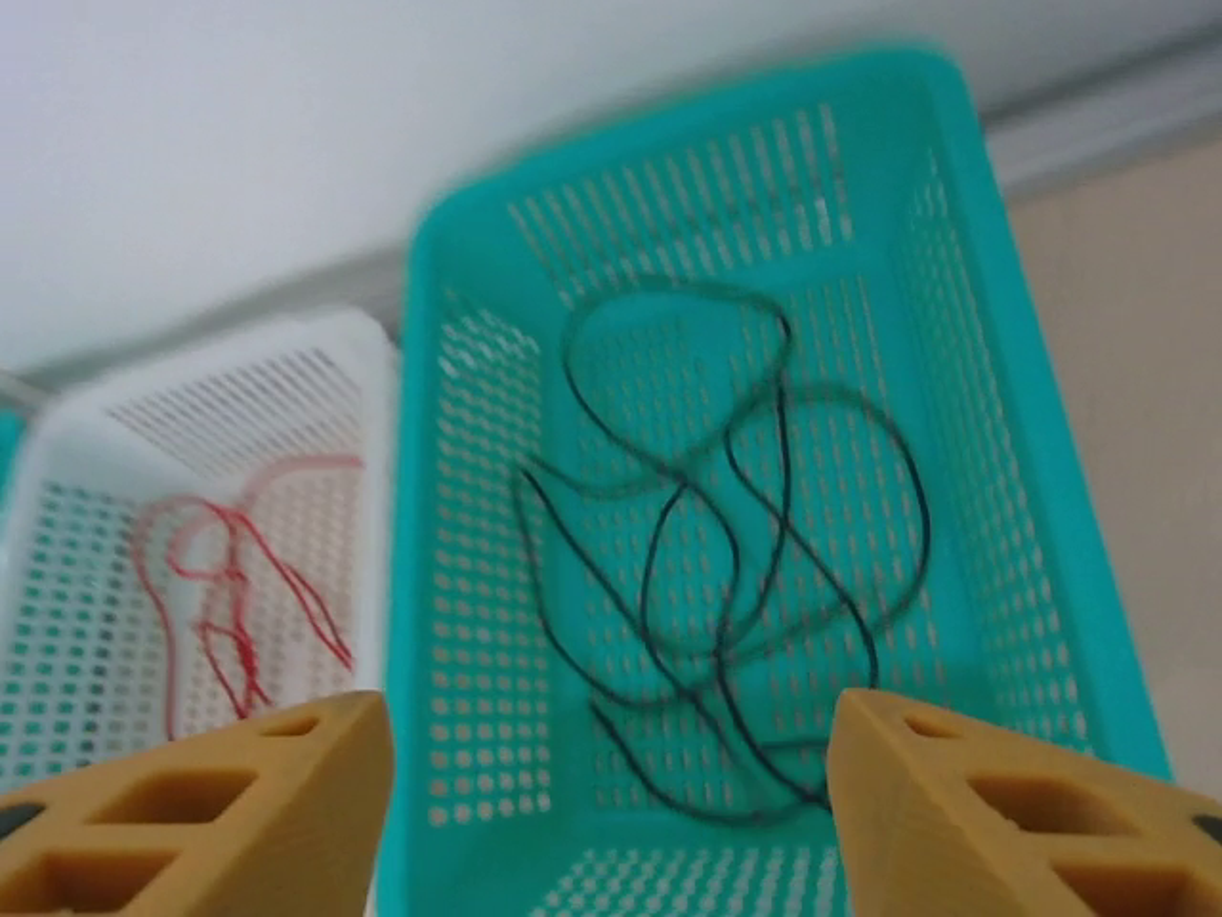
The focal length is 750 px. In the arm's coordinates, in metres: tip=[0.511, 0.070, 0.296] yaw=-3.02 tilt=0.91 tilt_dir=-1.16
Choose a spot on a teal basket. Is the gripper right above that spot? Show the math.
Teal basket: at (829, 186)
Spot straight below the gripper: (835, 753)
Error right in the picture ≈ 0.032 m
Error up in the picture ≈ 0.261 m
Picture right, in the arm's axes = (cos(yaw), sin(yaw)) = (cos(-3.02), sin(-3.02)) = (-0.993, -0.121)
Picture up, in the arm's axes = (-sin(yaw), cos(yaw)) = (0.121, -0.993)
Move = error right × picture right + error up × picture up = 0.032 × (-0.993, -0.121) + 0.261 × (0.121, -0.993) = (0.000, -0.263) m
Target = tip + move = (0.511, 0.070) + (0.000, -0.263) = (0.511, -0.193) m
Distance to move = √(0.000² + (-0.263)²) = 0.263 m
Lined up (within 0.02 m)? 0.263 ≥ 0.02, so no
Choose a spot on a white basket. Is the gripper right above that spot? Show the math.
White basket: at (193, 421)
Spot straight below the gripper: (835, 753)
Error right in the picture ≈ -0.354 m
Error up in the picture ≈ 0.190 m
Picture right, in the arm's axes = (cos(yaw), sin(yaw)) = (cos(-3.02), sin(-3.02)) = (-0.993, -0.121)
Picture up, in the arm's axes = (-sin(yaw), cos(yaw)) = (0.121, -0.993)
Move = error right × picture right + error up × picture up = -0.354 × (-0.993, -0.121) + 0.190 × (0.121, -0.993) = (0.375, -0.146) m
Target = tip + move = (0.511, 0.070) + (0.375, -0.146) = (0.886, -0.076) m
Distance to move = √(0.375² + (-0.146)²) = 0.402 m
Lined up (within 0.02 m)? 0.402 ≥ 0.02, so no
